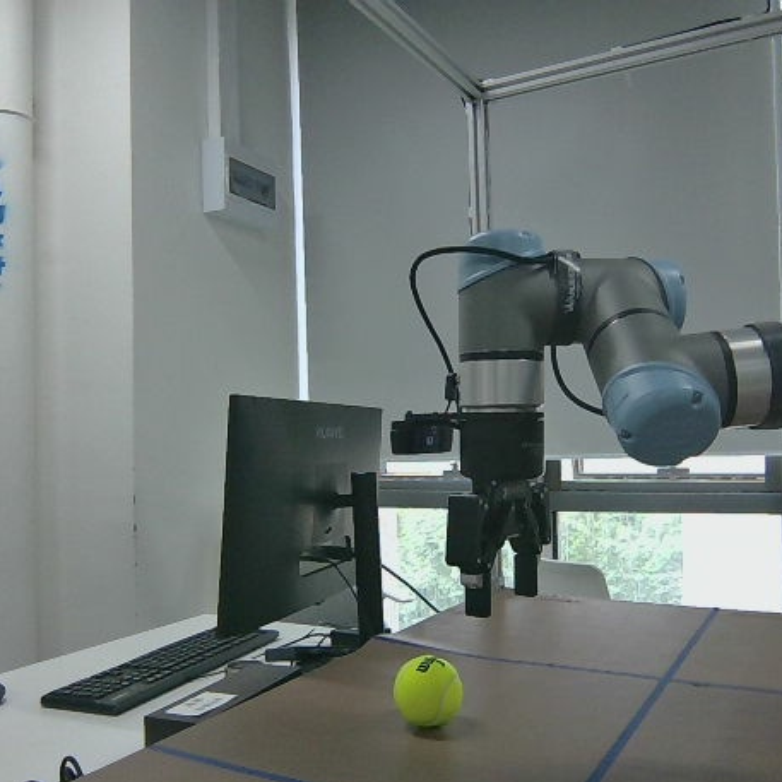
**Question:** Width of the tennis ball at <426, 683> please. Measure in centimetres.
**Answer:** Best guess: 6.7 cm.

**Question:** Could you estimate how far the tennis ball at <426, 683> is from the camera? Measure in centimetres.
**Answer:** 76.6 cm or so.

